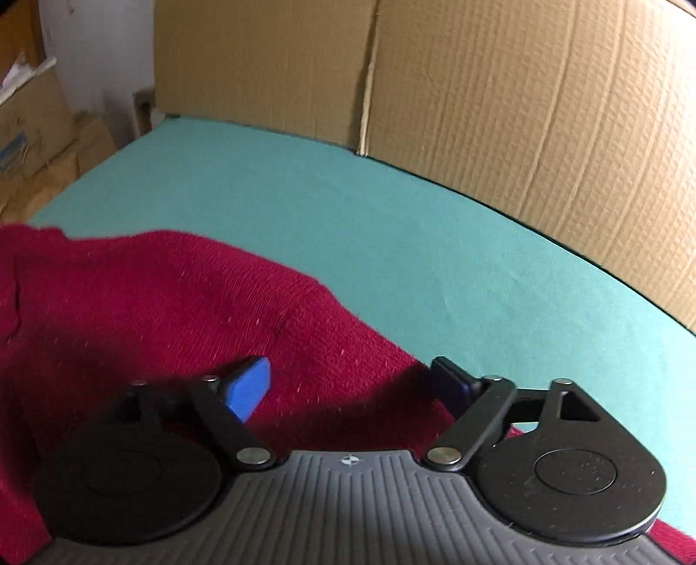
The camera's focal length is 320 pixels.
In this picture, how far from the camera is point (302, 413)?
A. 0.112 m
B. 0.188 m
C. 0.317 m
A
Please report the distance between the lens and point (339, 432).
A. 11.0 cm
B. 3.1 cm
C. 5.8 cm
A
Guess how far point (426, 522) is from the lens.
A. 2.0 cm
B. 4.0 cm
B
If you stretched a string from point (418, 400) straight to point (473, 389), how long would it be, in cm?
3.1 cm
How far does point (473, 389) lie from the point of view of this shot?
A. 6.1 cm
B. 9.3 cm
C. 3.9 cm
B
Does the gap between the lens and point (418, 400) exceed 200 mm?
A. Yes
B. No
B
